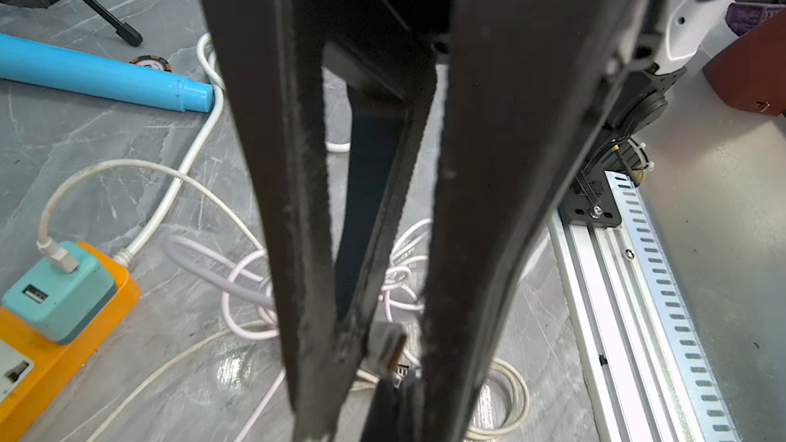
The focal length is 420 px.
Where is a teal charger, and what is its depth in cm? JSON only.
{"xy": [57, 299], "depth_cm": 22.1}
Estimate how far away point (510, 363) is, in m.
0.339
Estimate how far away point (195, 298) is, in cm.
30.7
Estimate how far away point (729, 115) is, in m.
0.634
